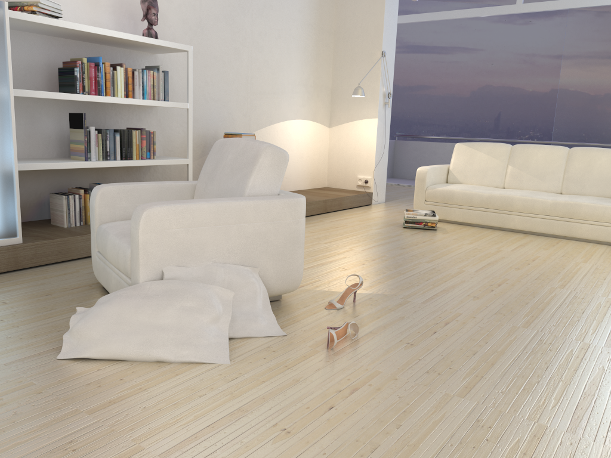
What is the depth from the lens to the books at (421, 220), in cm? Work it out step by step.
Edges: (404, 219), (438, 219)
Physical span parallel to the image plane ≈ 34.2 cm
Span in pixels = 438 - 404 = 34 px
Focal length ≈ 530 px
Depth = focal length · physical span / span in pixels = 530 · 34.2 / 34 = 533.1 cm
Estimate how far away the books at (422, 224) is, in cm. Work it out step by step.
Edges: (404, 223), (436, 225)
Physical span parallel to the image plane ≈ 32.3 cm
Span in pixels = √((436 - 404)² + (225 - 223)²) = 32 px
Depth = focal length · physical span / span in pixels = 530 · 32.3 / 32 = 535.0 cm
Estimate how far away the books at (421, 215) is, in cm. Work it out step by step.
Edges: (404, 214), (438, 217)
Physical span parallel to the image plane ≈ 34.2 cm
Span in pixels = √((438 - 404)² + (217 - 214)²) = 34 px
Depth = focal length · physical span / span in pixels = 530 · 34.2 / 34 = 533.1 cm
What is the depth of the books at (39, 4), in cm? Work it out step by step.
Edges: (8, 1), (61, 9)
Physical span parallel to the image plane ≈ 35.7 cm
Span in pixels = √((61 - 8)² + (9 - 1)²) = 54 px
Depth = focal length · physical span / span in pixels = 530 · 35.7 / 54 = 350.4 cm
